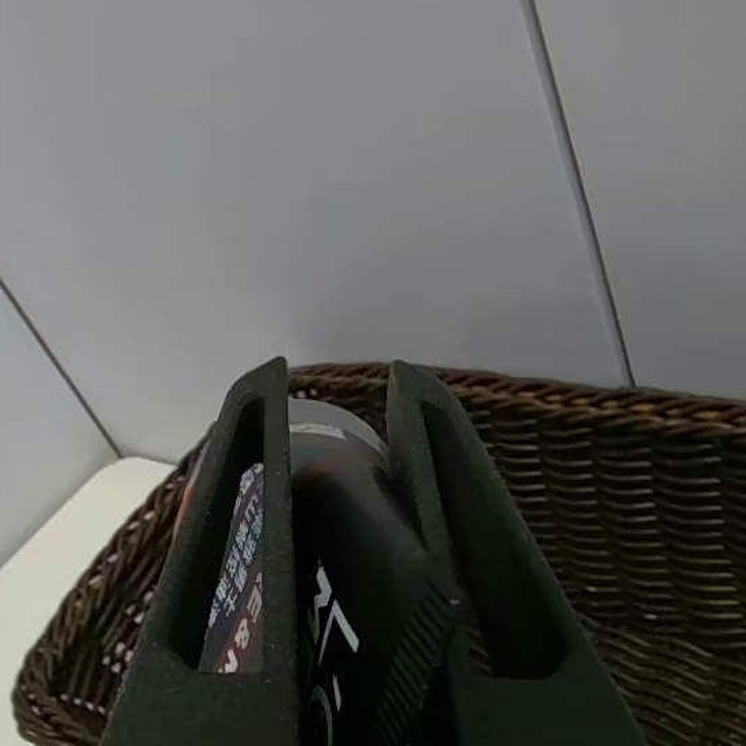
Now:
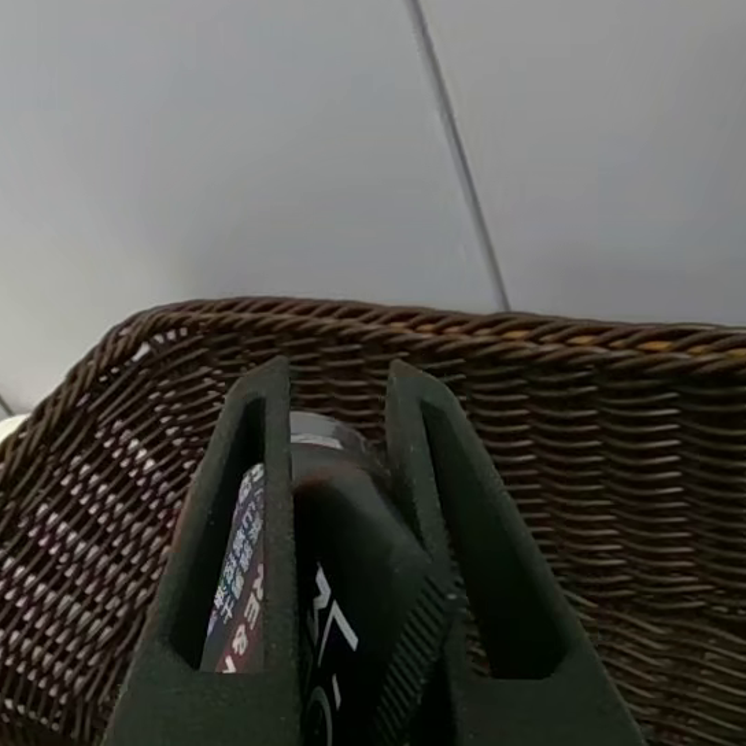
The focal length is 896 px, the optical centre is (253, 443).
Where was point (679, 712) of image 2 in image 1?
out of view
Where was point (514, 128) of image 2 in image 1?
[651, 230]
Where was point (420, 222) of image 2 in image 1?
[553, 305]
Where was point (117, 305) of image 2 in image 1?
[244, 363]
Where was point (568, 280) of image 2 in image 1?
[694, 361]
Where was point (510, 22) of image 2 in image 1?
[653, 144]
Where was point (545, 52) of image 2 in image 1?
[684, 170]
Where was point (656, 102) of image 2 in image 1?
out of view
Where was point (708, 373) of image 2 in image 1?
out of view
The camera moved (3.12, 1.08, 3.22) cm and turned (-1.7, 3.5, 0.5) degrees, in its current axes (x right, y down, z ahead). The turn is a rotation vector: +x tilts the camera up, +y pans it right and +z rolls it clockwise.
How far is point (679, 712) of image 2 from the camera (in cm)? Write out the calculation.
In image 1: out of view, so can't triangulate
Estimated depth ≈ 27.1 cm
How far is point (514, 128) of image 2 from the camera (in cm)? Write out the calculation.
In image 1: (651, 230)
Lens distortion: small
Corrected for the turn = (651, 230) rotated by (1.7, -3.5, -0.5) degrees = (588, 204)
Parallax in y = 204 - 128 = 76 px
Pixels from centre = 204 - 443 = -239 px
Depth = (focal length * move down - pixels from centre * move ahead) / parallax = (896 * 1.08 - (-239) * 3.22) / 76 = (967.68 - (-769.58)) / 76 = 1737.26 / 76 = 22.9 cm
